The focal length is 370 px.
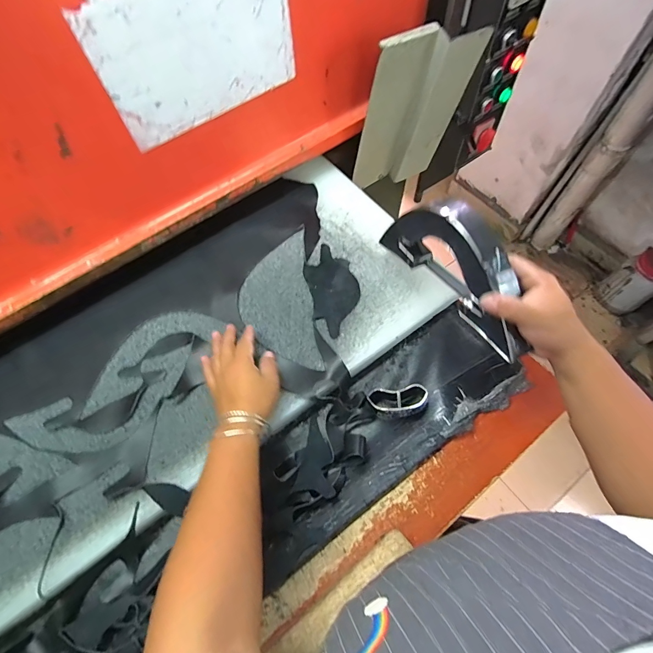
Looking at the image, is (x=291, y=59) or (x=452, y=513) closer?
(x=452, y=513)

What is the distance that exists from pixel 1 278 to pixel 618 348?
2034 mm

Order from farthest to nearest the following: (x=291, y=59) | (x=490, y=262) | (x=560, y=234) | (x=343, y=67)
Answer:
(x=560, y=234), (x=343, y=67), (x=291, y=59), (x=490, y=262)

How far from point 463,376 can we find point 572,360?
0.154 meters

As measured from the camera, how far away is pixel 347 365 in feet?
1.706

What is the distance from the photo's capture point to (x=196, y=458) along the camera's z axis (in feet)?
1.544

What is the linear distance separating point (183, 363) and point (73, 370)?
157 mm

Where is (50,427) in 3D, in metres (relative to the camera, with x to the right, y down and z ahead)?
(-0.365, 0.134, 0.489)

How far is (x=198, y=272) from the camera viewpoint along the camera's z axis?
0.607 metres

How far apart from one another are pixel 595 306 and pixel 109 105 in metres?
2.022

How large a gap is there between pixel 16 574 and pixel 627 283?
84.02 inches

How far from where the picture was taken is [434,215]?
0.414 meters

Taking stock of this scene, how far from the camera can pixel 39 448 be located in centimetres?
48.2

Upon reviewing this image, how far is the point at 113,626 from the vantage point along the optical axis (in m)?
0.408

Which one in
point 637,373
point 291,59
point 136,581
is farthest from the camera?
point 637,373

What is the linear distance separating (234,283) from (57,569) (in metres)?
0.413

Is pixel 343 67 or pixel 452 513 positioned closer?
pixel 452 513

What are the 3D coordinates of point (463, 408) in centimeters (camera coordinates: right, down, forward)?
(18.6, 11.0, 50.0)

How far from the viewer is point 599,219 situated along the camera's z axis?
1.707 m

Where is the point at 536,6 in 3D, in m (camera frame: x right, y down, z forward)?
(0.365, -0.555, 0.641)

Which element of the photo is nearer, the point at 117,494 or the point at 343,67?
the point at 117,494

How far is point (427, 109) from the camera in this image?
0.641 meters

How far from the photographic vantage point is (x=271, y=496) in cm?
45.7
